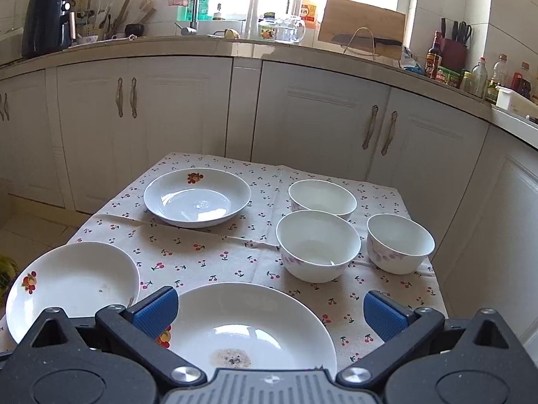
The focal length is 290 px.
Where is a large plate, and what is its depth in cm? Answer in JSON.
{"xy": [189, 197], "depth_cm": 50.1}
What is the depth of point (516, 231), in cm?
55.8
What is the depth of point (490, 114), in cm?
63.4
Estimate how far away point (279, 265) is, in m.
0.384
